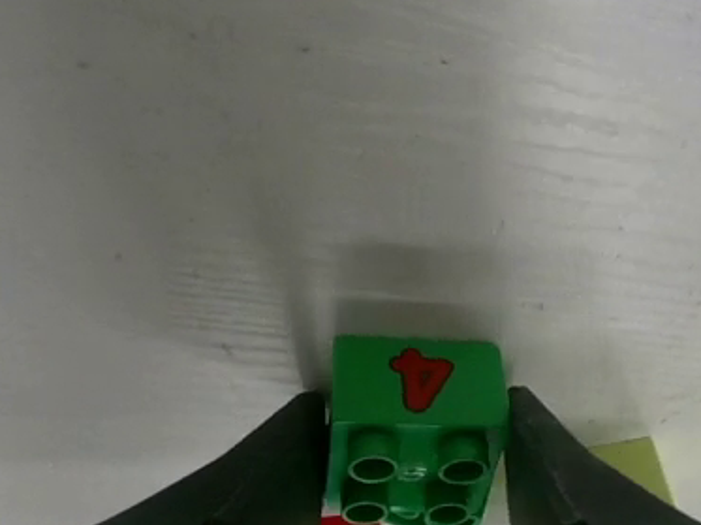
Is the point at (544, 98) less than 0.06m from the camera? Return a boolean. -> False
I'd like the distance from the camera to the point at (656, 51). Report lengths in m. -> 0.101
Quick one: the point at (433, 482) nearer the lens than the point at (562, 32)? Return a boolean. -> False
Which one is farther, camera-wise: the point at (320, 91) or the point at (596, 279)? -> point at (596, 279)
Depth reading at the point at (85, 362)? Report lengths in m. -> 0.144
Quick check: how far is the point at (562, 32) from the point at (433, 482)? Report lengths in m. -> 0.087
